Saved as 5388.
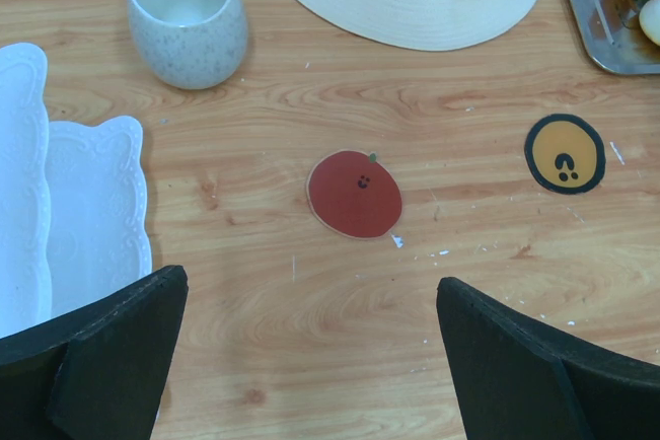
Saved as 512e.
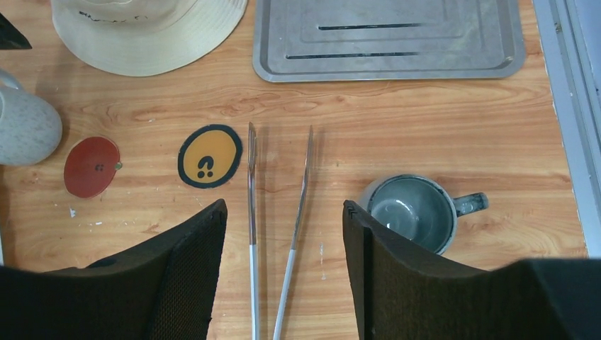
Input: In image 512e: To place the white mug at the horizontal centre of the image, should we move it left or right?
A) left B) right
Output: B
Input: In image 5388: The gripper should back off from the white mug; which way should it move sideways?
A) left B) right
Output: B
